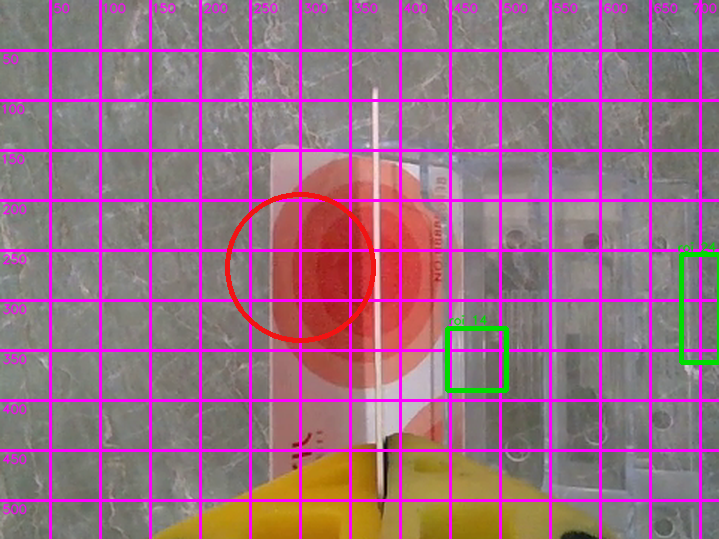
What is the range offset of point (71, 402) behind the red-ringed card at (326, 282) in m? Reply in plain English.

Point (71, 402) is 0.13 m farther back.

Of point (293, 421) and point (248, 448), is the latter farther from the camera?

yes

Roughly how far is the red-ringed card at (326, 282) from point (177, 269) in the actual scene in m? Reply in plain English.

The distance is about 0.14 m.

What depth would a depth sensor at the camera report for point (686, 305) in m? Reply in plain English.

The camera is 0.20 m from point (686, 305).

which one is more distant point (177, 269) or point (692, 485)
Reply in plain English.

Point (177, 269) is further away.

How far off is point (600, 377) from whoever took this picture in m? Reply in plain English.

Depth: 0.21 m.

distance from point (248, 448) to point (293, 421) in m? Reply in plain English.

That's roughly 0.13 m.

